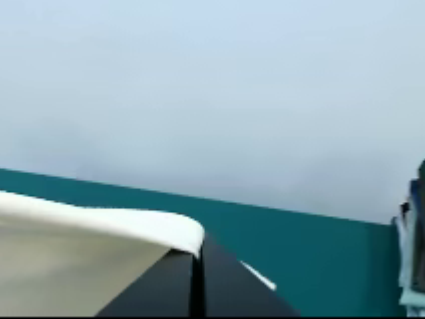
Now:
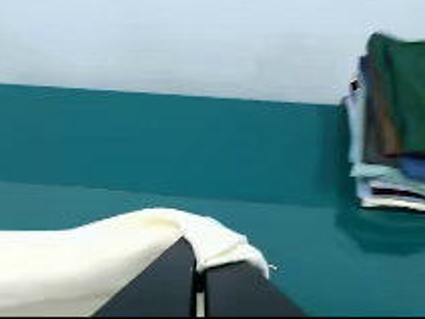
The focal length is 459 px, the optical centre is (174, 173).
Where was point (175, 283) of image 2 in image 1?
on the gripper
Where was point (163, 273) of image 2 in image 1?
on the gripper
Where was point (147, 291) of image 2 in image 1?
on the gripper
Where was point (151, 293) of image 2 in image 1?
on the gripper
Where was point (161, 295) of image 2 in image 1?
on the gripper
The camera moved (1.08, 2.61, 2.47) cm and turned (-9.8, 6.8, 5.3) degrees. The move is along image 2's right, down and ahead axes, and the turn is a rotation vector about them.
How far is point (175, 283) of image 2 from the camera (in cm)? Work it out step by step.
Match in image 1: it moves with the camera, so can't triangulate
Depth ≈ 12.3 cm
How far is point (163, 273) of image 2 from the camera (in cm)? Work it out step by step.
Match in image 1: it moves with the camera, so can't triangulate
Depth ≈ 12.8 cm
